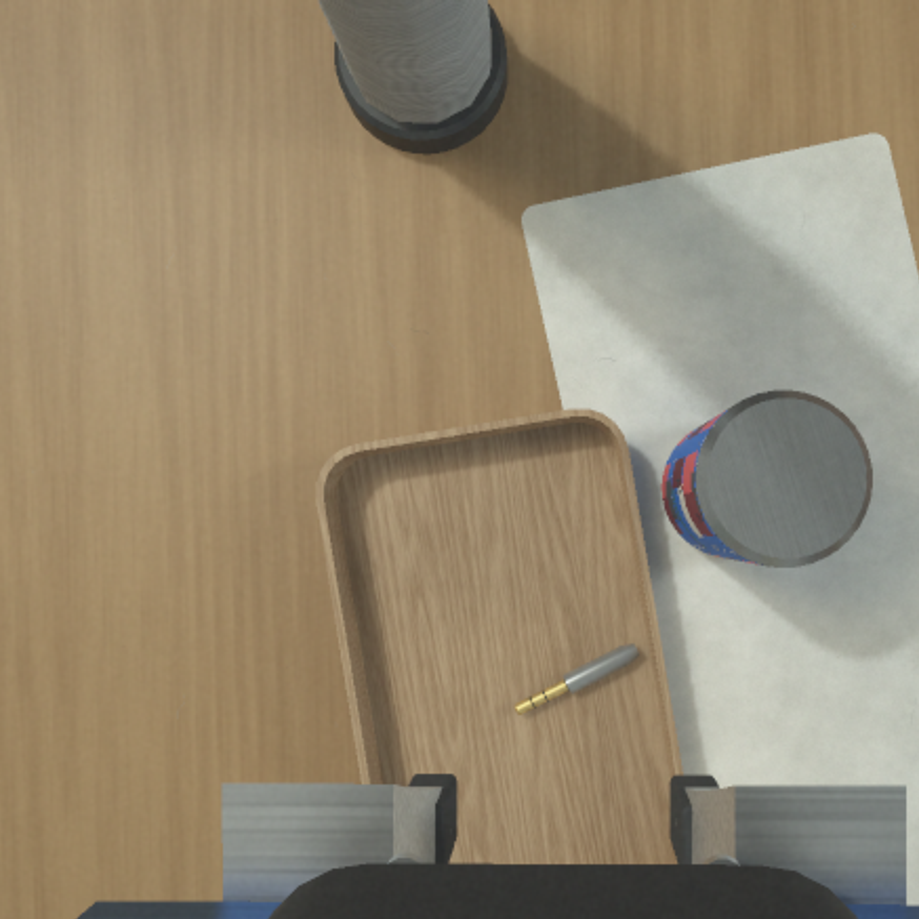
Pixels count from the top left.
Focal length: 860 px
the plug horizontal side vs hand: Right.
tool tip to the tray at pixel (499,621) along axis: 31.0cm.
left-right and up-down from the tool axis to the can: Right 8.5cm, then up 5.9cm.
the tray offset left or right of the jaws: Left 3.4cm.
finger-to-pixel (427,709) gap: 32.2cm.
pixel (783,478) vertical displacement from fingertip boresight, wrist camera: Up 6.0cm.
